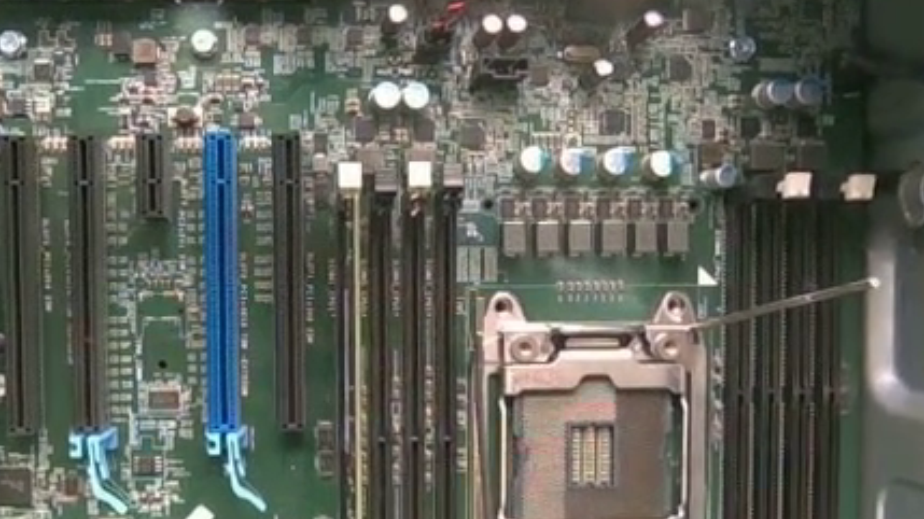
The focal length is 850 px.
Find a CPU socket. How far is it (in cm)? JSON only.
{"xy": [586, 429], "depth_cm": 26.9}
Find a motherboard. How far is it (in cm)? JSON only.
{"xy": [337, 268], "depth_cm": 26.5}
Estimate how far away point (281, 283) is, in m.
0.26
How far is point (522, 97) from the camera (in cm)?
26.7
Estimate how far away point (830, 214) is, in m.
0.27
